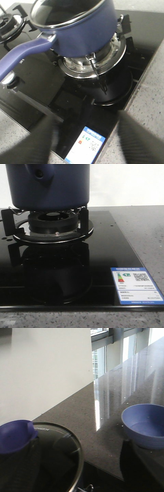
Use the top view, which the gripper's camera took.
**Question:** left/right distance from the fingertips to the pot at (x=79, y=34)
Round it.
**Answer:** Left: 0.01 m

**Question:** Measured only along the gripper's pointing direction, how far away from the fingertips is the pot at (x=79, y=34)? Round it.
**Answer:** 0.19 m

